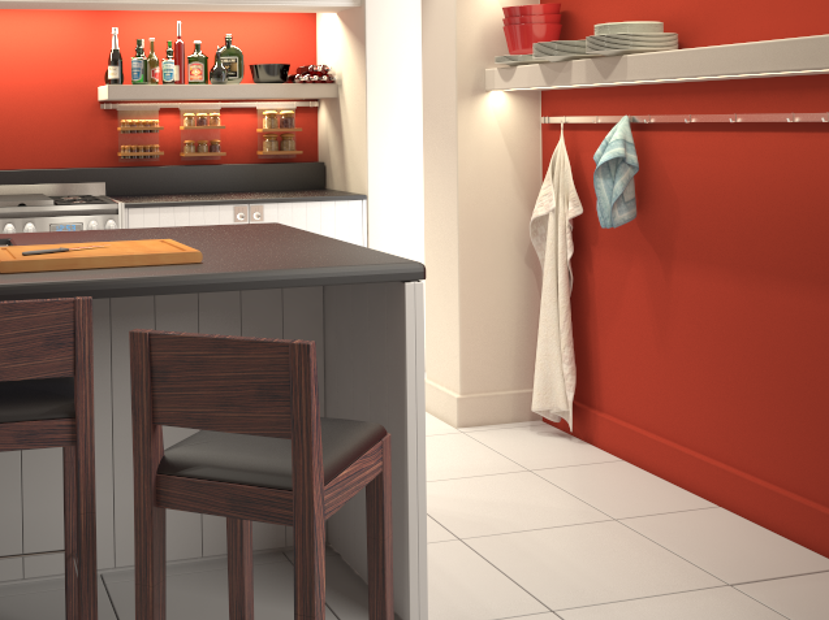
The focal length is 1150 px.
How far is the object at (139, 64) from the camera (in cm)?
659.8
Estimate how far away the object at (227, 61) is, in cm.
687.4
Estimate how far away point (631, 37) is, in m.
4.42
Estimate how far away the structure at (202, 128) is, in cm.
691.4
